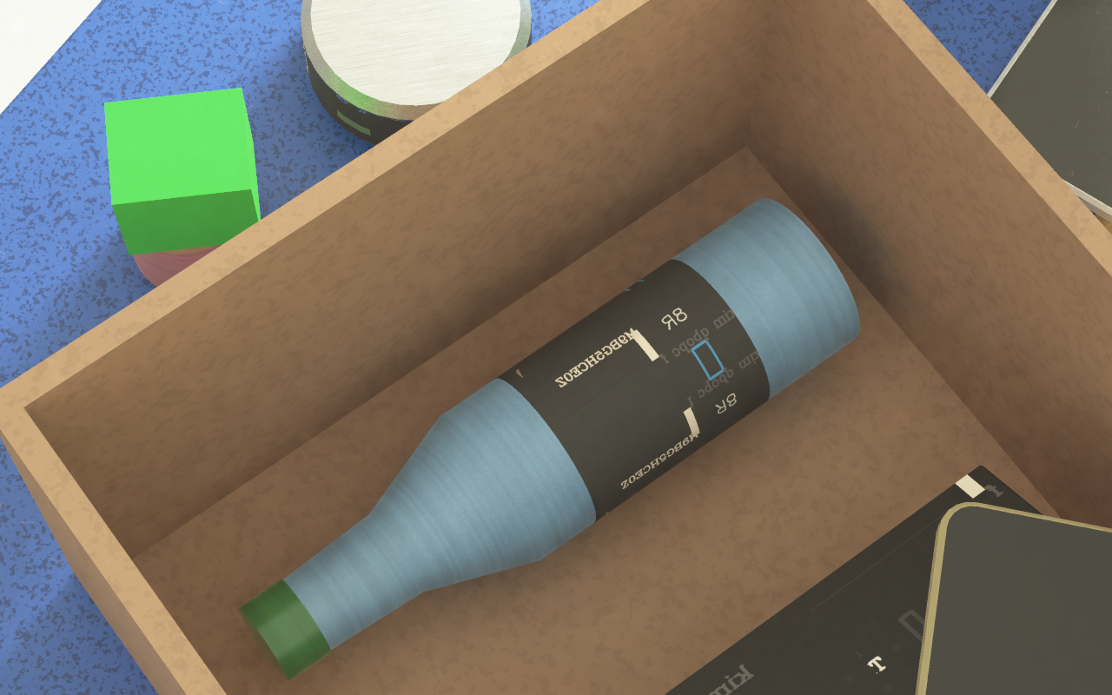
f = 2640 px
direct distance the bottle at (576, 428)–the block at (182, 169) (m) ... 0.160
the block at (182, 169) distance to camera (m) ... 0.891
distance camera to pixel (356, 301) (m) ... 0.861
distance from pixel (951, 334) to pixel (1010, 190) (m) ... 0.118
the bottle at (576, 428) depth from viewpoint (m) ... 0.877
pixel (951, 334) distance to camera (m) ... 0.917
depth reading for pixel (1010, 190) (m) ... 0.807
